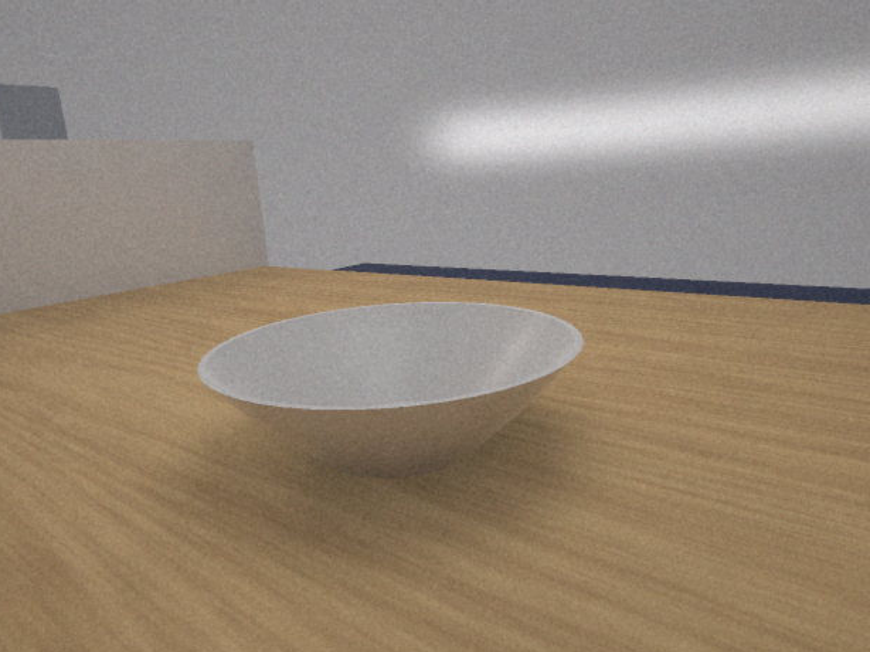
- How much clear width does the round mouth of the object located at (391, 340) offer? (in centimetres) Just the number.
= 19.9
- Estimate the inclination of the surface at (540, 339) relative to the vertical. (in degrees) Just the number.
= 41
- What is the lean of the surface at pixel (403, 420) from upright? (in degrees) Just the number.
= 39
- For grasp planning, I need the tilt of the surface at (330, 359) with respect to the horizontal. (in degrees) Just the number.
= 46
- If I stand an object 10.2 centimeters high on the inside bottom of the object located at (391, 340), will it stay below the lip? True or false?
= false
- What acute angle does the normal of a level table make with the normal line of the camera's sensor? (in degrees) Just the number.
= 76
